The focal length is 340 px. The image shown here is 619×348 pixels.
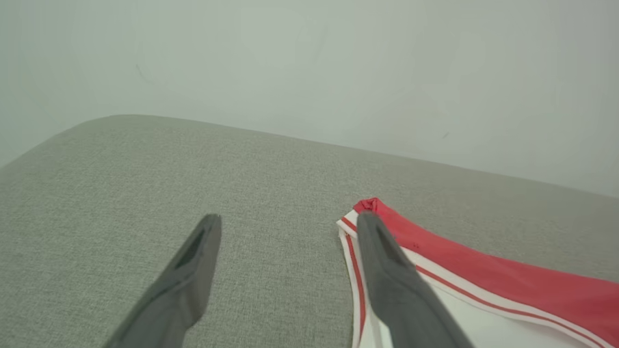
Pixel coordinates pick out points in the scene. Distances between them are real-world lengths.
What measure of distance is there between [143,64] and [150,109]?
7.8 centimetres

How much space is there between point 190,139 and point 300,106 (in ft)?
0.895

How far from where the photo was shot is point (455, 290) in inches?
8.97

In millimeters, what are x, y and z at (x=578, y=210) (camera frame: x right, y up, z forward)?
(338, -46, 426)

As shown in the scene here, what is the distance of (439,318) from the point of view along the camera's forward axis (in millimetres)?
68

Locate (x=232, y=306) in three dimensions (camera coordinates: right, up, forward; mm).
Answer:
(-49, -85, 200)

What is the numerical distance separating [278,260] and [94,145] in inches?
10.82

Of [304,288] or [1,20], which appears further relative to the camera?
[1,20]

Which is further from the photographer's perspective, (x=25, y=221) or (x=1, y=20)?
(x=1, y=20)

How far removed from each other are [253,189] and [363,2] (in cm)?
40.8

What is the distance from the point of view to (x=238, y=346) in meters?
0.179

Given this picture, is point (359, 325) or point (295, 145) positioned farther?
point (295, 145)

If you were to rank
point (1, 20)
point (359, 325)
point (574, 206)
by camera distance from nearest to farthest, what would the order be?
1. point (359, 325)
2. point (574, 206)
3. point (1, 20)

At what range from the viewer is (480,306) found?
0.724 ft

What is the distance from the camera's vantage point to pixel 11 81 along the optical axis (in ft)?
1.917

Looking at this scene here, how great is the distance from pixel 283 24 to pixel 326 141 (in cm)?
21.8

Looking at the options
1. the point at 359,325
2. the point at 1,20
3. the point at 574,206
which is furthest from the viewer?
the point at 1,20

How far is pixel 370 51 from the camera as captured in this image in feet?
1.962

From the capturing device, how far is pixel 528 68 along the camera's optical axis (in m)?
0.615

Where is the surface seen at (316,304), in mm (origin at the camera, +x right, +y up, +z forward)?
(5, -88, 214)

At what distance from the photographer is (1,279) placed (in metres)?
0.188

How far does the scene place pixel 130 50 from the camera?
579mm

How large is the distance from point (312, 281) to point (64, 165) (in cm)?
28.1
